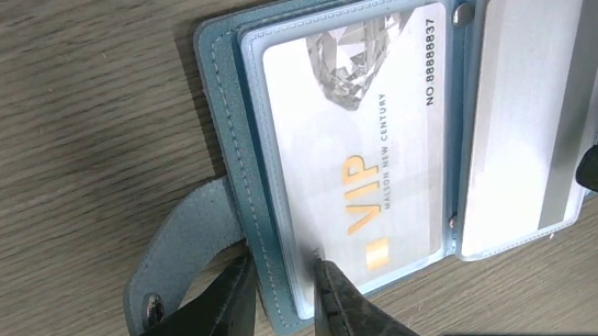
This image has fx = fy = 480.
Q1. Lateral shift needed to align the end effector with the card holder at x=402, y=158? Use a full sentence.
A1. The side offset from the fingertips to the card holder at x=402, y=158 works out to 3.7 cm right.

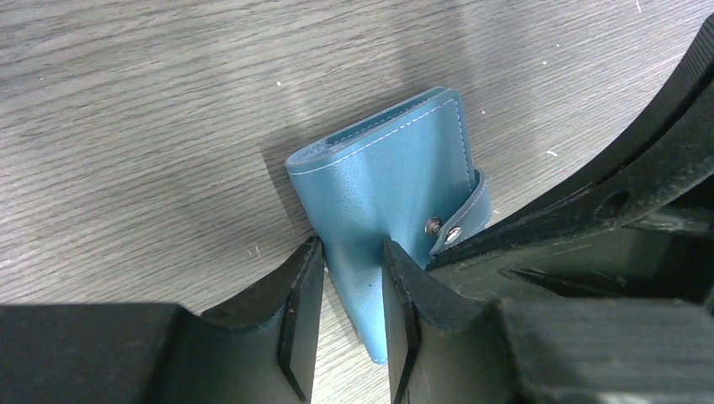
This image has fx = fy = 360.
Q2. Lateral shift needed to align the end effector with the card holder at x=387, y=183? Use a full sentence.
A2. The side offset from the fingertips to the card holder works out to 1.5 cm right.

